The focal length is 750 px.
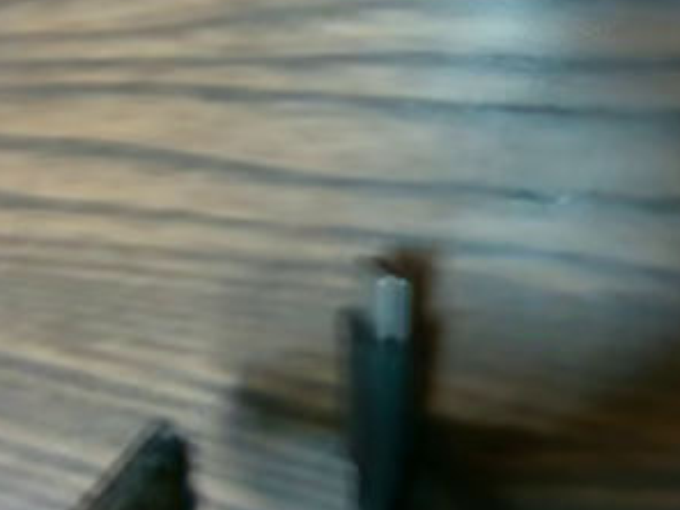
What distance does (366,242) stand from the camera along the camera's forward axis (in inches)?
3.84

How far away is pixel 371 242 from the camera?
0.097 meters

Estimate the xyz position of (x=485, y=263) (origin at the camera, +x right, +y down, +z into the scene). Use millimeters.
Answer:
(18, 1, 92)

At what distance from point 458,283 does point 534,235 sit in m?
0.011

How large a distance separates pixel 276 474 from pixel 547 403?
42 millimetres

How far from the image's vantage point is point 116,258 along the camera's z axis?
115 millimetres

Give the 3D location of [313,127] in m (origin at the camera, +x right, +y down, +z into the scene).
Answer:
(-0.004, -0.017, 0.096)

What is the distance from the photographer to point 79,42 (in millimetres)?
108

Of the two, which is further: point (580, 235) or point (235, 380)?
point (235, 380)

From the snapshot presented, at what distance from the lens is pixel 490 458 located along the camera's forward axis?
0.098 metres

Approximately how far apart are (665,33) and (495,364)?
0.142 ft

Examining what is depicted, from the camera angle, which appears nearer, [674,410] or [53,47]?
[674,410]

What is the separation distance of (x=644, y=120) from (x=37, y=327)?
99 millimetres

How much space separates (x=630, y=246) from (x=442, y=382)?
2.9 centimetres

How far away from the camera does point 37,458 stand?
13.2cm

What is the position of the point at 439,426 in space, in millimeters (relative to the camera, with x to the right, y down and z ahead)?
(13, 22, 100)

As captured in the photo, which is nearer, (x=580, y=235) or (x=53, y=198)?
(x=580, y=235)

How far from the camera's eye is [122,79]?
0.106 m

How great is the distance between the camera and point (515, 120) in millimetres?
86

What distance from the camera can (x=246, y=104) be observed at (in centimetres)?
9.9
